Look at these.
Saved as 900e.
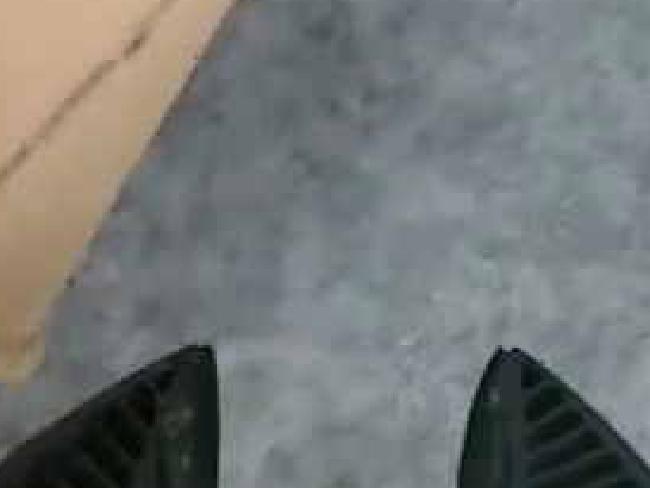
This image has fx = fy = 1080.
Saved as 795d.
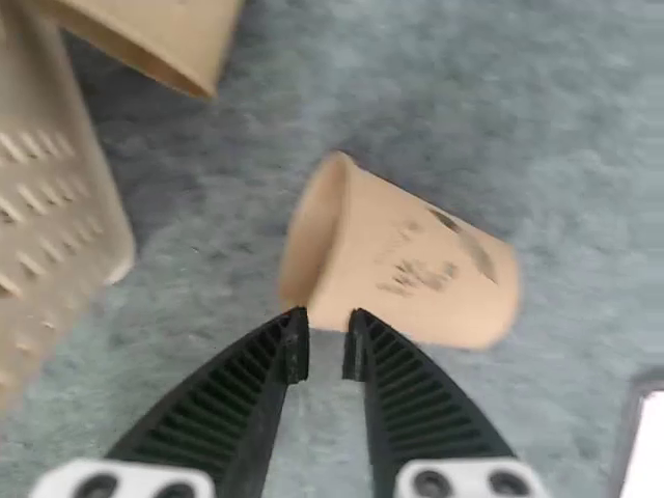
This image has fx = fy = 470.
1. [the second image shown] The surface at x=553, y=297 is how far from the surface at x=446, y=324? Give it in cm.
About 9.6 cm
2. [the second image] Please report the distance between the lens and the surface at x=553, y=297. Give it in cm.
About 25.2 cm
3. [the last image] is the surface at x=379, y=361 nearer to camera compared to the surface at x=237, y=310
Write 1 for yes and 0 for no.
1
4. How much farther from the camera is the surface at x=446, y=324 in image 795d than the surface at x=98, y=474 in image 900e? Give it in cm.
8.2 cm
